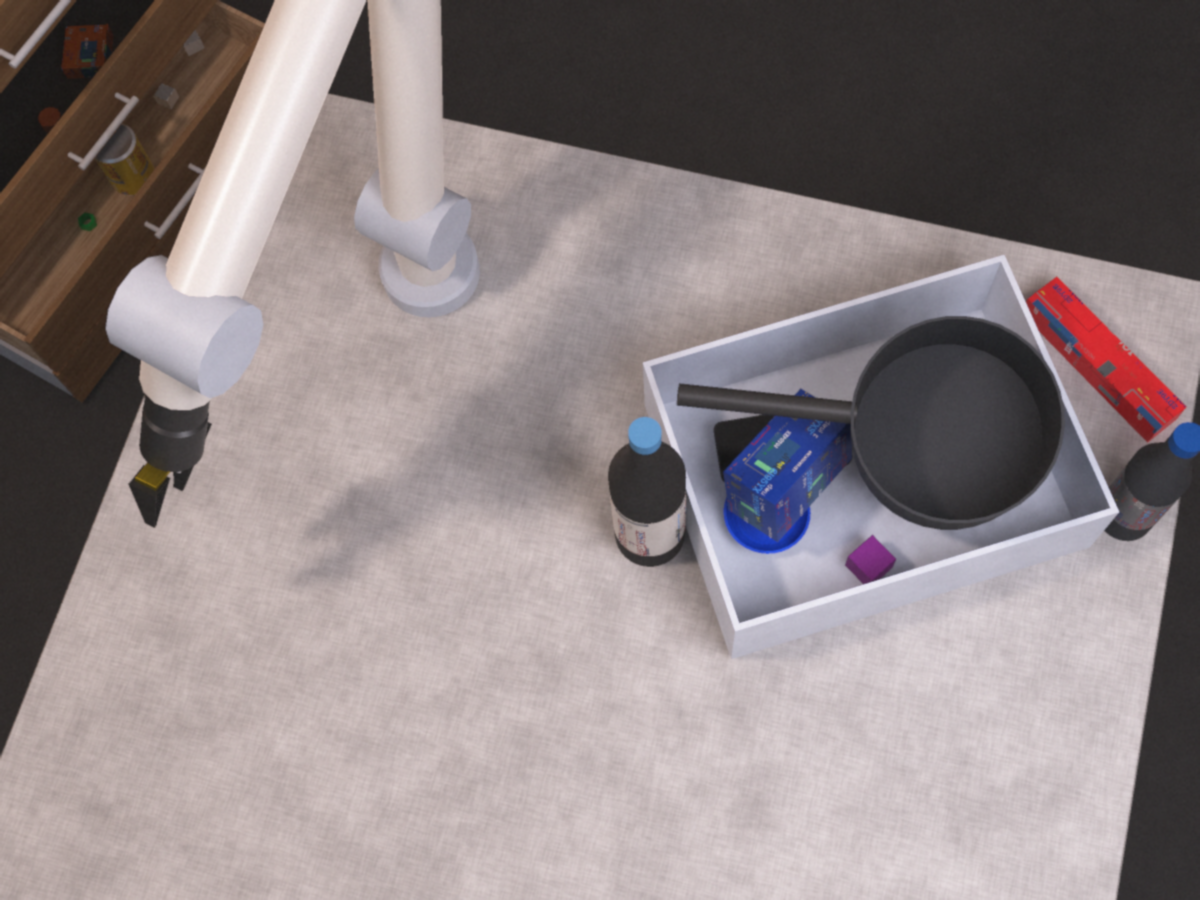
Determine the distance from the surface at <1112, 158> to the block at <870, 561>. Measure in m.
1.4 metres
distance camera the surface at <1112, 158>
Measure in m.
2.7 metres
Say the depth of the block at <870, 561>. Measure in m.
1.7 metres
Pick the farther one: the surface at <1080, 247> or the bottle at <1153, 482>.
The surface at <1080, 247>
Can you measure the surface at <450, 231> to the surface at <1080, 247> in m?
1.4 metres
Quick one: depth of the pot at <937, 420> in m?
1.6 metres
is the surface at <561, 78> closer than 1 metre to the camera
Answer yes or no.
No
